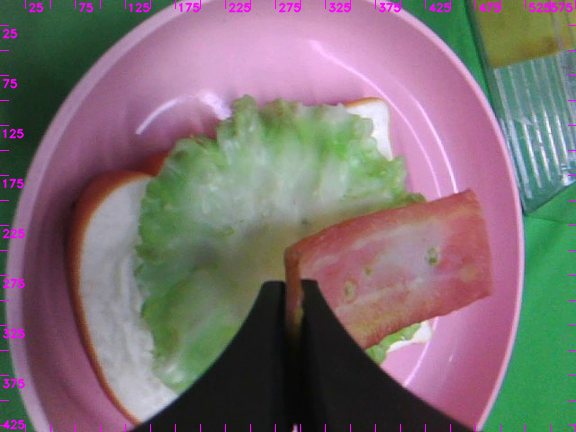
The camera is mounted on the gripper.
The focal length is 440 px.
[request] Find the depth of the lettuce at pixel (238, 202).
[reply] 144 millimetres
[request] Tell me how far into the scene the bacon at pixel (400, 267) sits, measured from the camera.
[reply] 138 millimetres
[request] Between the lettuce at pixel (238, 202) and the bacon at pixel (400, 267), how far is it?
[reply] 55 millimetres
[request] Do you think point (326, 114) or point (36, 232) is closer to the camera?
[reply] Point (36, 232)
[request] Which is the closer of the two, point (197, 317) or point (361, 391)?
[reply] Point (361, 391)
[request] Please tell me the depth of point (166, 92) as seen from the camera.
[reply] 149 millimetres
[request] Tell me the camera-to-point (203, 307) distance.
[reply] 136 millimetres
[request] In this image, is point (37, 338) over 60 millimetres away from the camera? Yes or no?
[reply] Yes
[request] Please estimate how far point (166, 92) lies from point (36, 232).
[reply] 60 millimetres
